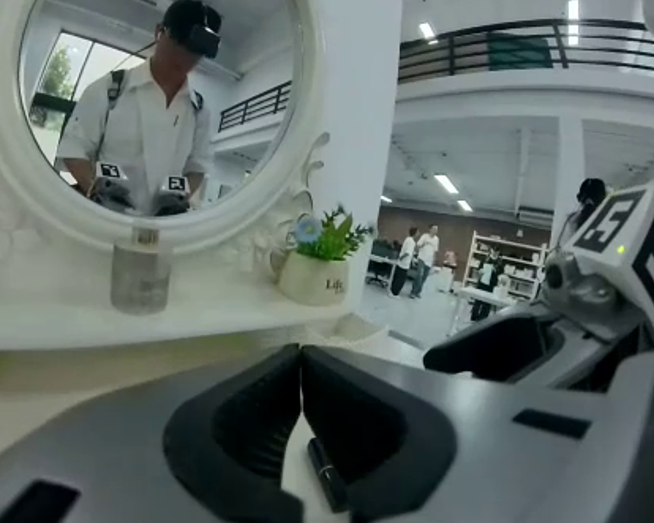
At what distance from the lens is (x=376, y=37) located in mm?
570

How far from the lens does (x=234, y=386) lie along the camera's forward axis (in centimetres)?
6.9

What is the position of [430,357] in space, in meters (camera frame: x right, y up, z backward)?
(0.090, -0.085, -0.201)

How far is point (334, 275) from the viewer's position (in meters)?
0.406

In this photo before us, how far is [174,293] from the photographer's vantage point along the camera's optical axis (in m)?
0.304

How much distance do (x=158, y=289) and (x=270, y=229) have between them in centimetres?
22.5

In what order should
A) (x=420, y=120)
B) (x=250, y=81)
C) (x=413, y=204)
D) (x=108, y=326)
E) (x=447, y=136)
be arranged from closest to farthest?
(x=108, y=326)
(x=250, y=81)
(x=420, y=120)
(x=447, y=136)
(x=413, y=204)

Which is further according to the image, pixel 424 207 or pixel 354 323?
pixel 424 207

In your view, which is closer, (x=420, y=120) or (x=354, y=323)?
(x=354, y=323)

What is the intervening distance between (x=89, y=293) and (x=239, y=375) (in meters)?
0.281

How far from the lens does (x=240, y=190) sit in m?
0.355

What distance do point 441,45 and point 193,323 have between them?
12.628 ft

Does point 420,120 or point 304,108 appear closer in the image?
point 304,108

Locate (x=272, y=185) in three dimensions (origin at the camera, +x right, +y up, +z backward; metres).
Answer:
(-0.091, 0.127, -0.379)

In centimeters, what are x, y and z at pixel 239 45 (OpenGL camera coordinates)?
(-14.6, 37.7, -29.7)

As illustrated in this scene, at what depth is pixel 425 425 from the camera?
0.170 ft

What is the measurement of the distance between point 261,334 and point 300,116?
405 mm

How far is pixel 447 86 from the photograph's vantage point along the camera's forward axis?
6.923ft

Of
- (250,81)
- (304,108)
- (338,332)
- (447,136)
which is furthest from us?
(447,136)

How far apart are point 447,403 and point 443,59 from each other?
11.995 feet

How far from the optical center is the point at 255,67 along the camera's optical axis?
1.085 ft

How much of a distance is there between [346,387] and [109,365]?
0.328m

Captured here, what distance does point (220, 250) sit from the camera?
35.4 cm
